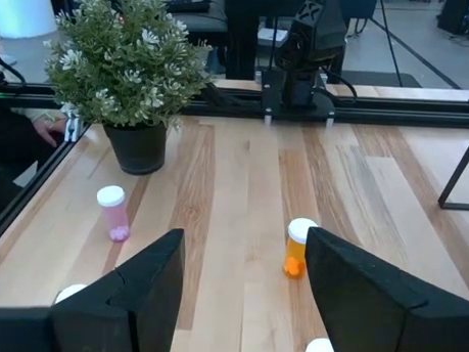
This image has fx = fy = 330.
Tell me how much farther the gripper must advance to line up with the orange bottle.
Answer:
6.9 in
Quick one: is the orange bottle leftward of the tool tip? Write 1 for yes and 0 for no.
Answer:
0
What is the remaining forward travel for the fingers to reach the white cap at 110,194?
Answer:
8.5 in
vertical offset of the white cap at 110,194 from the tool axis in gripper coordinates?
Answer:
2.8 in down
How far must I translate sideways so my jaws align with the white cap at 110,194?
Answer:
4.7 in left
